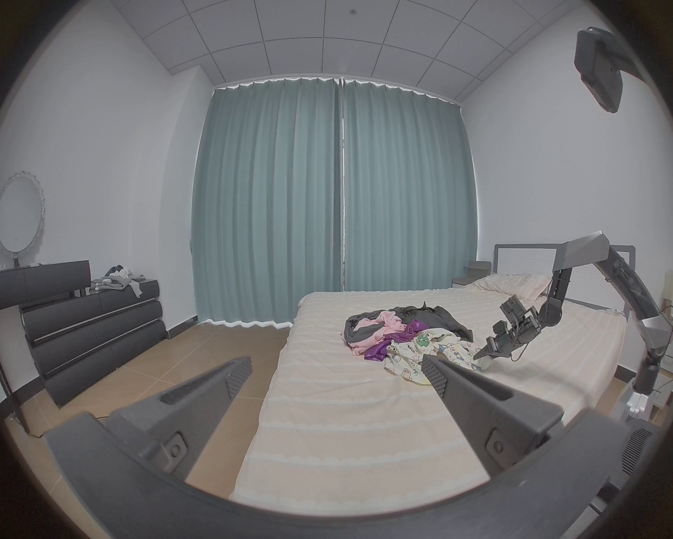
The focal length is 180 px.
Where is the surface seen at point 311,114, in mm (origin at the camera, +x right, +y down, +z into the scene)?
(-264, -1678, 1597)

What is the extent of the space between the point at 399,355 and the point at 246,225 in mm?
1757

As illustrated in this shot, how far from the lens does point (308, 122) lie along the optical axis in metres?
1.604

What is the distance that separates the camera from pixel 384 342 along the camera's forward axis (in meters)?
0.548

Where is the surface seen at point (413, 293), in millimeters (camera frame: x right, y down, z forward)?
(642, 205, 1424)

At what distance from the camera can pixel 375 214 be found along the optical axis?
175.8cm

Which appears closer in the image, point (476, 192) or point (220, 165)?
point (220, 165)

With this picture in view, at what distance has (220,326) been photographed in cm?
172.6

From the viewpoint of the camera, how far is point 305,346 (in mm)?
619

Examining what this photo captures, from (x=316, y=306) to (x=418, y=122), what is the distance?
7.763 feet

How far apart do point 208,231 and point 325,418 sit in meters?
1.996

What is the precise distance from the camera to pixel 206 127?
1498 millimetres

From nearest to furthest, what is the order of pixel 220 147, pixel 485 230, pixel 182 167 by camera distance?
pixel 182 167 → pixel 220 147 → pixel 485 230

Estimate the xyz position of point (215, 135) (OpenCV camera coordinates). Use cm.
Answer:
(-135.7, -150.9, 152.7)

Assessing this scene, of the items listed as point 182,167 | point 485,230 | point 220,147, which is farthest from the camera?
point 485,230

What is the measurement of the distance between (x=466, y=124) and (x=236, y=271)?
3.438 metres

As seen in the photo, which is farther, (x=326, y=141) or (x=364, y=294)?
(x=326, y=141)

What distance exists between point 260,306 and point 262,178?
1318 mm

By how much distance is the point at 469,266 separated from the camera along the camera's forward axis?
194.1 centimetres

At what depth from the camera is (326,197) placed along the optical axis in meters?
1.698

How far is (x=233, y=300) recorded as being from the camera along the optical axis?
5.775 feet

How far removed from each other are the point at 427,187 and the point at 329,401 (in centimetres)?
212.2

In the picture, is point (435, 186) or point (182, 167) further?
point (435, 186)
